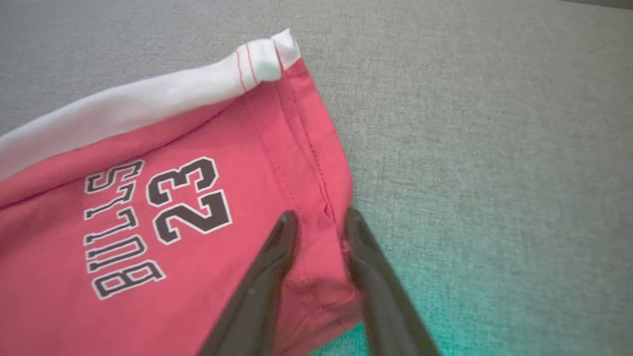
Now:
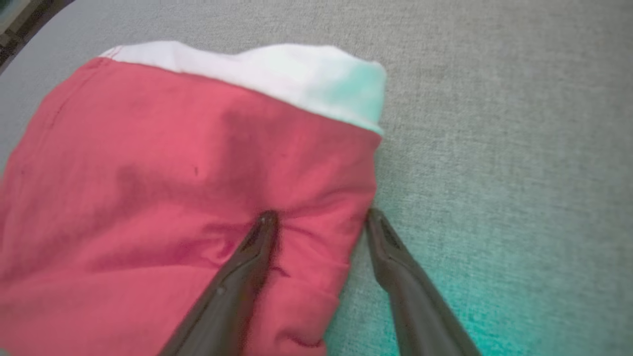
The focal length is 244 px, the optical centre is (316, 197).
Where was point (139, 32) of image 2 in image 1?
out of view
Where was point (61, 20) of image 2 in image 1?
out of view
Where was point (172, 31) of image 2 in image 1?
out of view
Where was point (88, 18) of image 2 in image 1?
out of view
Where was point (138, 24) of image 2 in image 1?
out of view
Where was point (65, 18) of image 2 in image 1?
out of view
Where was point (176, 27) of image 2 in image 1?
out of view
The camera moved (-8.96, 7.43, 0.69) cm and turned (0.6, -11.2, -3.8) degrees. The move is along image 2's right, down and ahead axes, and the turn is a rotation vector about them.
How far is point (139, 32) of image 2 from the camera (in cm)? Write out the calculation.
Match in image 1: out of view, so can't triangulate
Estimated depth: about 20.7 cm
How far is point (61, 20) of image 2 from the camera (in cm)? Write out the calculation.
Match in image 1: out of view, so can't triangulate
Estimated depth: about 31.8 cm
